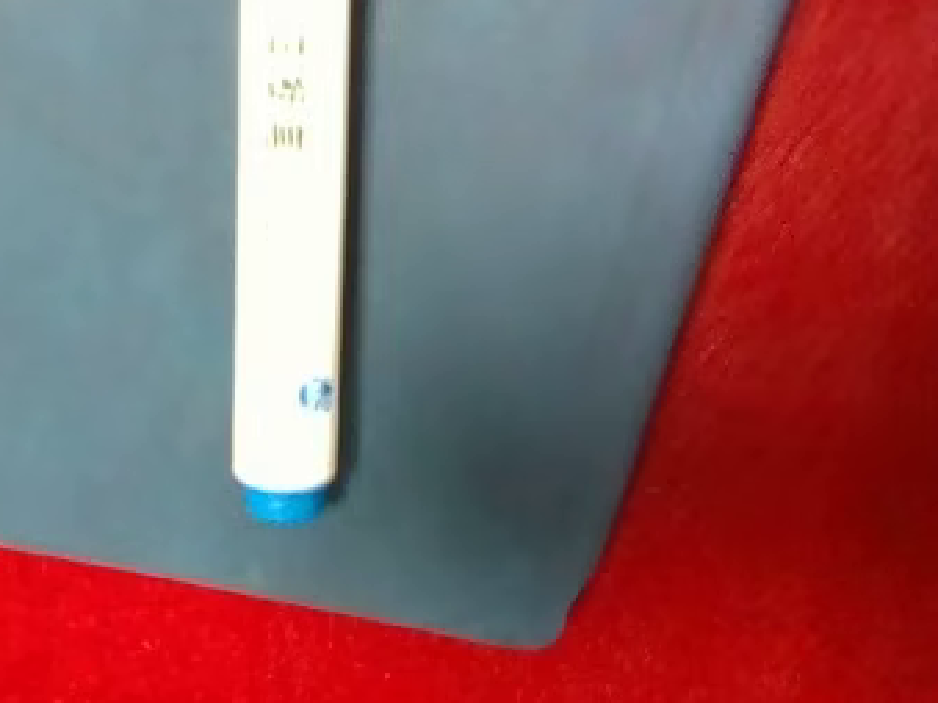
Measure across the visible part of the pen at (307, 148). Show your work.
Actual span ≈ 1.6 cm
Endpoints: (238, 148), (346, 149)
Apparent span = √((346 - 238)² + (149 - 148)²) = 108 px
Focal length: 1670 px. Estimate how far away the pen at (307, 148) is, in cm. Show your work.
Depth = focal length × actual span / apparent span = 1670 × 1.6 / 108 = 24.7 cm
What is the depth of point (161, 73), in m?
0.253
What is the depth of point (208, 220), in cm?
26.2
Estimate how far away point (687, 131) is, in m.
0.258
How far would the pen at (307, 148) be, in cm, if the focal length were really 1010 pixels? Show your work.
Depth = focal length × actual span / apparent span = 1010 × 1.6 / 108 = 15.0 cm
